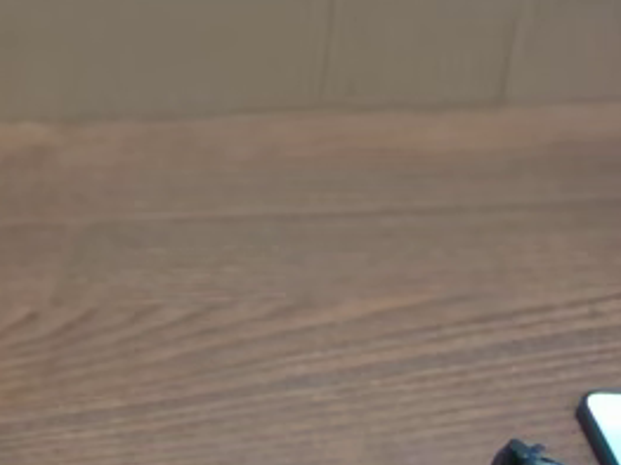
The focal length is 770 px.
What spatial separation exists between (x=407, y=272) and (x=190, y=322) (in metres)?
0.13

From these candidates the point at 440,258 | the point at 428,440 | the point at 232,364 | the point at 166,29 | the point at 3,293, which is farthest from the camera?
the point at 166,29

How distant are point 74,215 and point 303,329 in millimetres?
171

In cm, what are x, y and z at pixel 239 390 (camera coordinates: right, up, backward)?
(-3.2, -7.1, -34.8)

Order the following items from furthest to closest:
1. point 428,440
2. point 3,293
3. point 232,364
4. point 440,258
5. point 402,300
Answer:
point 440,258
point 402,300
point 3,293
point 232,364
point 428,440

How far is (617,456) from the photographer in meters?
0.33

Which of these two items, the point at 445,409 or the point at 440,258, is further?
the point at 440,258

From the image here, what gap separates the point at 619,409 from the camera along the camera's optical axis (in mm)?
355

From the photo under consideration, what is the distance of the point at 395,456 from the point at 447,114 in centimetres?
37.3

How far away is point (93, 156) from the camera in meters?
0.54

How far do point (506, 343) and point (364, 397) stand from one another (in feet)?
0.28

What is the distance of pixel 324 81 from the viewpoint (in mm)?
625

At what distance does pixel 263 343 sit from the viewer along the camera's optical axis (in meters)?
0.38

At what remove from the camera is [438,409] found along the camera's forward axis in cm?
35.4

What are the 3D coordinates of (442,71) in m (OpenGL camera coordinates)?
(0.101, 0.128, -0.645)

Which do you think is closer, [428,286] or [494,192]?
[428,286]

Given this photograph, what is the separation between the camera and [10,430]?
0.31 m

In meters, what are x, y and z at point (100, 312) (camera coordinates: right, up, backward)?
(-0.108, -0.042, -0.385)

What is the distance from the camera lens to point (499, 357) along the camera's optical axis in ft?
1.28

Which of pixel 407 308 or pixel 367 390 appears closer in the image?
pixel 367 390

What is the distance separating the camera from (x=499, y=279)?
0.45 m

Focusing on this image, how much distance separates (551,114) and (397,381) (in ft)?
1.19

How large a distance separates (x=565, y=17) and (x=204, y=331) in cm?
42.1
